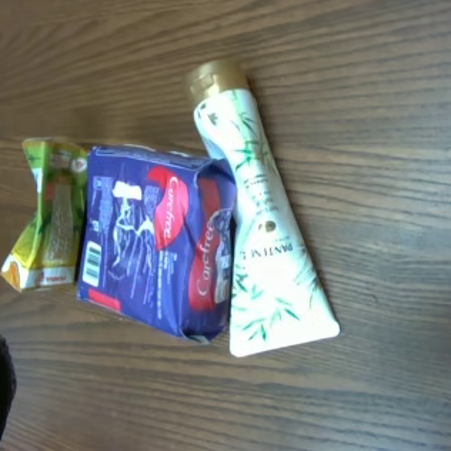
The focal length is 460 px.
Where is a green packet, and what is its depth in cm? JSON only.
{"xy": [40, 264], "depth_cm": 39.6}
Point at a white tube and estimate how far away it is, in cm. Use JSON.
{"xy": [281, 308], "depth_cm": 31.5}
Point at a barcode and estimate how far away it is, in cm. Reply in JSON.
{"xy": [93, 250], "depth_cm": 35.8}
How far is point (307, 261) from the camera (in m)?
0.32
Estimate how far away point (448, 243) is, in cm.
30.1
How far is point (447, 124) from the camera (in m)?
0.31
